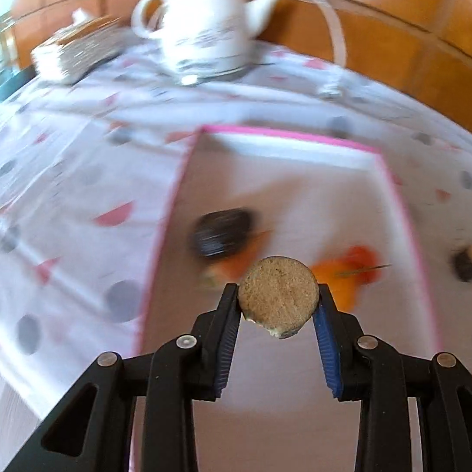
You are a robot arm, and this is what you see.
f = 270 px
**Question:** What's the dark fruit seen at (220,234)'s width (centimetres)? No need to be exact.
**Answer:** About 4 centimetres.

